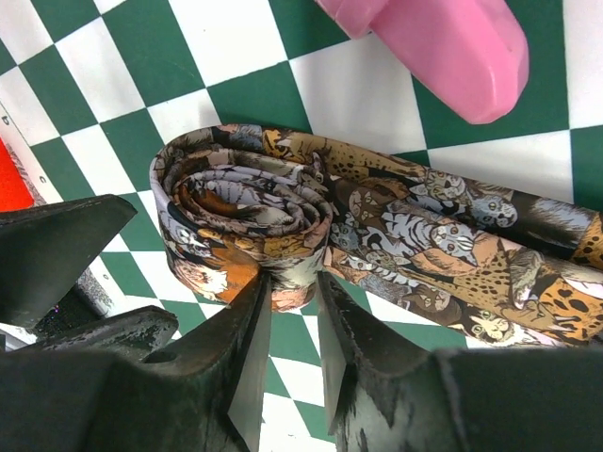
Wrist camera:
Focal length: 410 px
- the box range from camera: Box not visible
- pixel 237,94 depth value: 0.147 metres
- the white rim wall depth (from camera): No white rim wall in view
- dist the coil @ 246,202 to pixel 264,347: 0.049 metres
